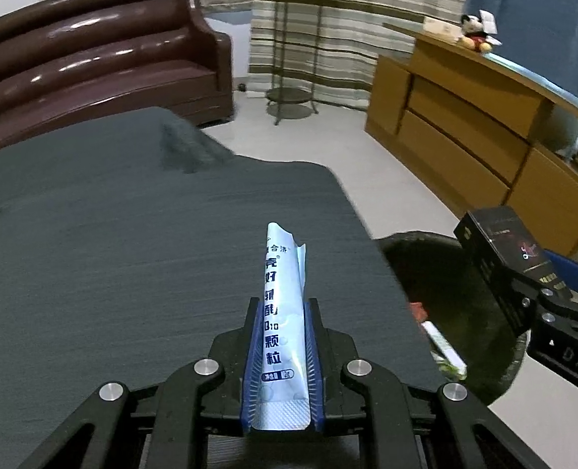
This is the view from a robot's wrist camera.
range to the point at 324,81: 1.87 m
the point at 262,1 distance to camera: 1.63 m
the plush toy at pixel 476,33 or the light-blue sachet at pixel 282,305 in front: the light-blue sachet
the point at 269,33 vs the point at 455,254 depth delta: 1.37 m
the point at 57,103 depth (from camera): 1.18 m
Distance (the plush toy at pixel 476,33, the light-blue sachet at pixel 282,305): 1.45 m
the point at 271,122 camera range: 1.75 m
